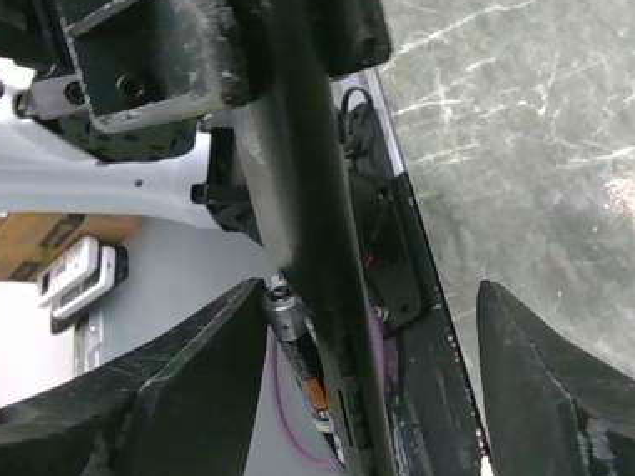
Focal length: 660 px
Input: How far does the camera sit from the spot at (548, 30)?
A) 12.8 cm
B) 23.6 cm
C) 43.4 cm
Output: C
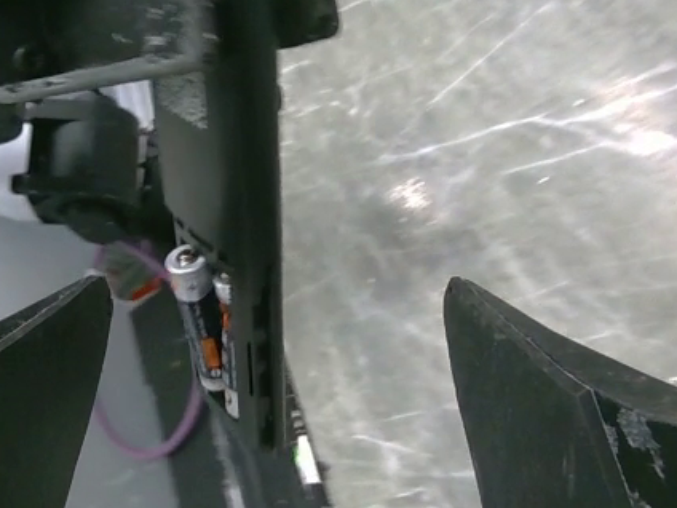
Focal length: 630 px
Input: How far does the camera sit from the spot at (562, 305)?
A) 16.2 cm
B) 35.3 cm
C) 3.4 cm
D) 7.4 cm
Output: B
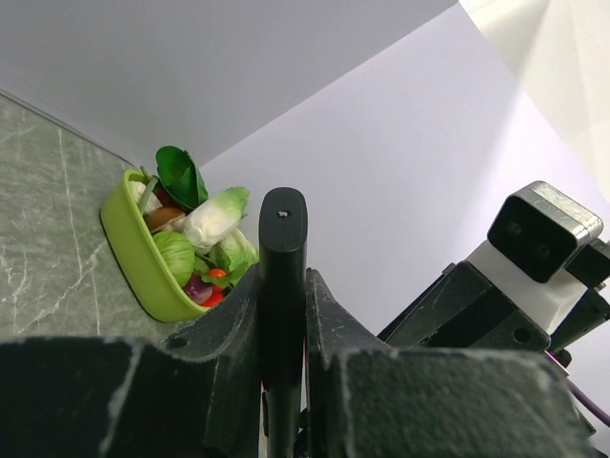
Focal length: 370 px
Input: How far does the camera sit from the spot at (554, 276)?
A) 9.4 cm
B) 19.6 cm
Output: B
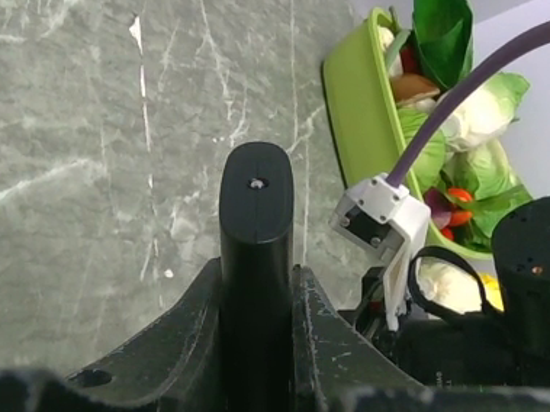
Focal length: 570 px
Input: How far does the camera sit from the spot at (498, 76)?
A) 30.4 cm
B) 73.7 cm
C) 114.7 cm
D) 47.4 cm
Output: B
